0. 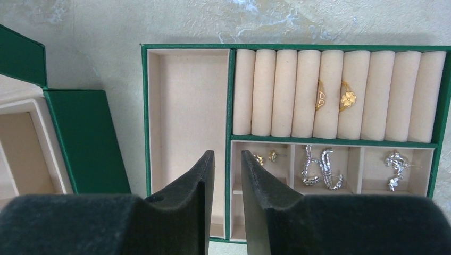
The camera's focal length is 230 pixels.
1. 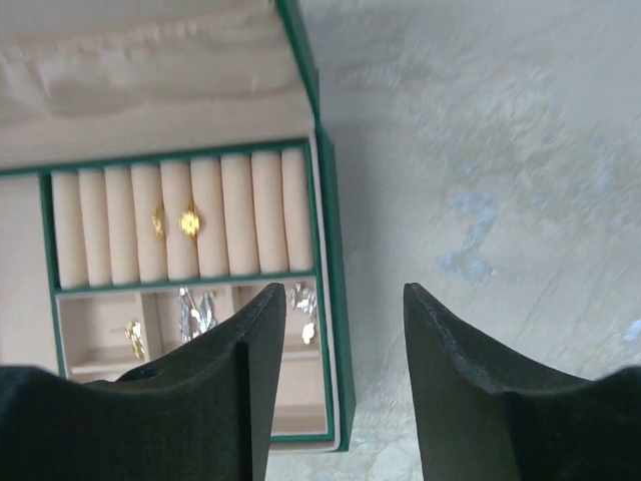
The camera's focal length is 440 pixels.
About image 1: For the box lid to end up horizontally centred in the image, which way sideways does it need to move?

right

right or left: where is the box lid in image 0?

left

